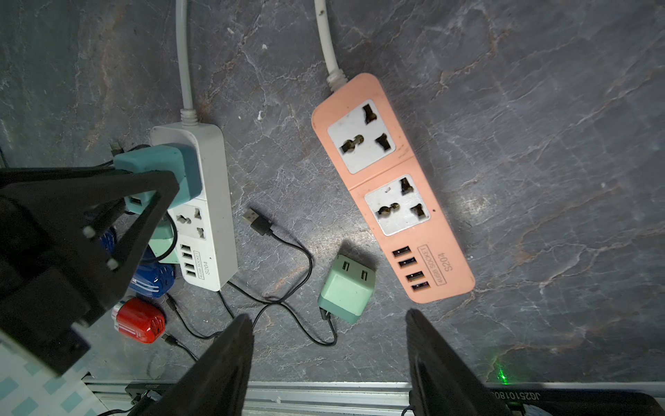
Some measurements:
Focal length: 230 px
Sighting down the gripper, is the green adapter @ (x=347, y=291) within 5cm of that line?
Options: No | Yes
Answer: No
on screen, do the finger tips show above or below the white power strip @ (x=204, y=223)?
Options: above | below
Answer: below
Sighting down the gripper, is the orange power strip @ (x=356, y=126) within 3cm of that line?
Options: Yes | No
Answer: No
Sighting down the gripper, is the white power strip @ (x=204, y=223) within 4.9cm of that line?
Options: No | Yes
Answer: No
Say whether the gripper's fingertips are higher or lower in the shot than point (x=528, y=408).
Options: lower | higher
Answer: higher
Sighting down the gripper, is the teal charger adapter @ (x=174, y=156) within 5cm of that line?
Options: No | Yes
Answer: No
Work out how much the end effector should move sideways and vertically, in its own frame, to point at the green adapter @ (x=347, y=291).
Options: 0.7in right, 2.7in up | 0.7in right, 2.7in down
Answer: 0.7in right, 2.7in down
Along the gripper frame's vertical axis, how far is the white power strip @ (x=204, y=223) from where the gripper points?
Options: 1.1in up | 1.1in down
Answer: 1.1in down
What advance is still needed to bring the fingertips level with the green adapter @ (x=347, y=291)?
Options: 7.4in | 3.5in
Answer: 3.5in
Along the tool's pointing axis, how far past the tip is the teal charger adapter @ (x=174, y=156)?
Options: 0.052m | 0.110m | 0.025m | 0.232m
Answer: 0.110m
